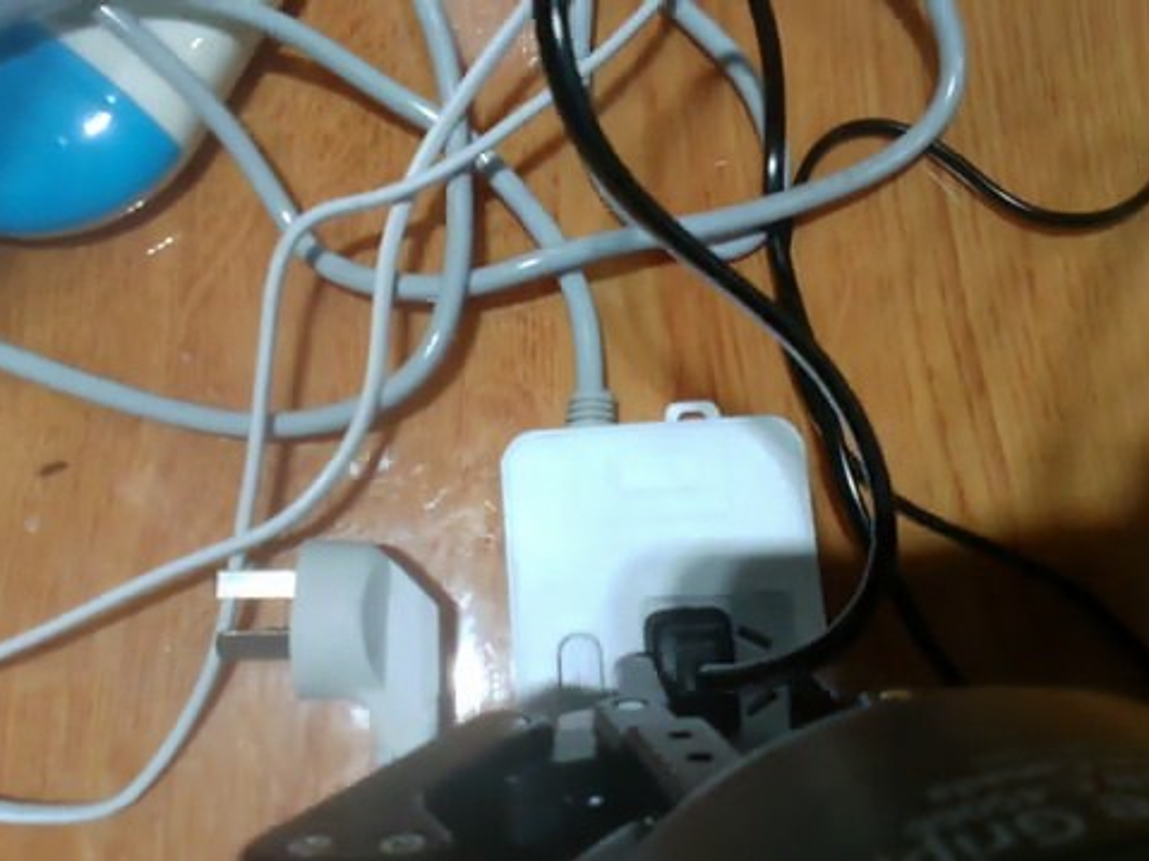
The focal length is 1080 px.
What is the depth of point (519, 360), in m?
0.28
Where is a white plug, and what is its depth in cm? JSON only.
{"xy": [365, 651], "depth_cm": 23.8}
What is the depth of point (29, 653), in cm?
26.9
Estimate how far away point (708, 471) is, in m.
0.22
